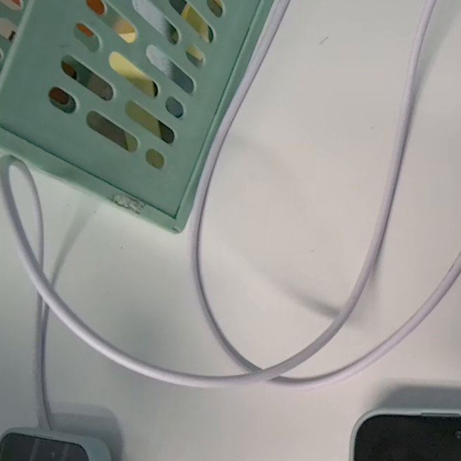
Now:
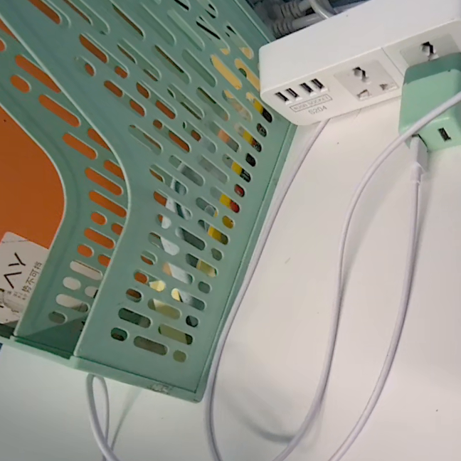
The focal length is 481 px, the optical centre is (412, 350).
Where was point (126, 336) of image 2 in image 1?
[73, 107]
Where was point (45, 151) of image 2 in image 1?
out of view
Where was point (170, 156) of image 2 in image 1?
out of view
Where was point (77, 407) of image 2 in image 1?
out of view
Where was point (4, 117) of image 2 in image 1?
out of view
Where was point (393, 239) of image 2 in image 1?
out of view
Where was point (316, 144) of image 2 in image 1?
out of view
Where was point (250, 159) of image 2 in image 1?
out of view
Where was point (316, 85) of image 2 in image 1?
out of view
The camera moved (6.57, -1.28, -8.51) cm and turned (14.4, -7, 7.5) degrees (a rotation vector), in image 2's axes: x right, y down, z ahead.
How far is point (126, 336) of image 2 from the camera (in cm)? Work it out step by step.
Match in image 1: (73, 107)
Lens distortion: small, but non-square pixels can throw off triangulation
Depth ≈ 30.3 cm
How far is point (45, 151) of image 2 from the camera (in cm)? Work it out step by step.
Match in image 1: out of view, so can't triangulate
Depth ≈ 31.7 cm
